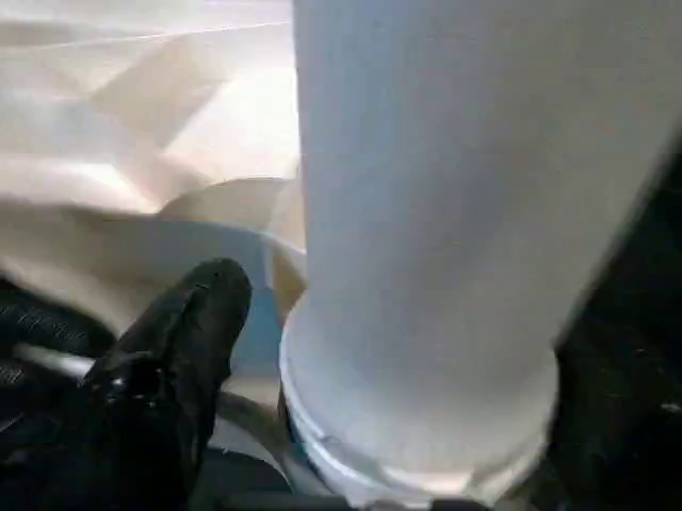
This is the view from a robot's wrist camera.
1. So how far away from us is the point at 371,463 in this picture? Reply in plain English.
In camera coordinates, the point at 371,463 has a depth of 8.4 centimeters.
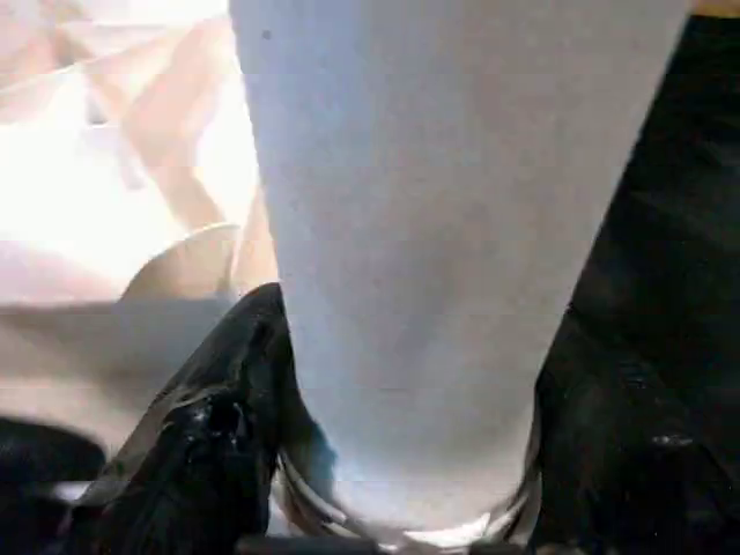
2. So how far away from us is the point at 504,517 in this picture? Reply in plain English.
In camera coordinates, the point at 504,517 has a depth of 8.4 centimeters.
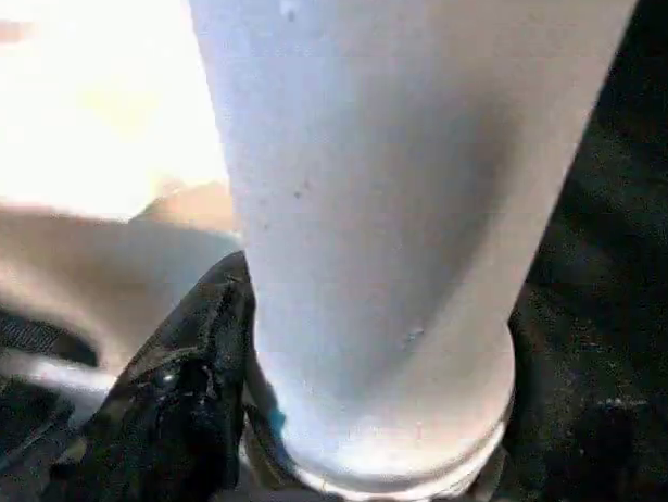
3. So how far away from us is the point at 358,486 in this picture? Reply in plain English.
In camera coordinates, the point at 358,486 has a depth of 7.9 centimeters.
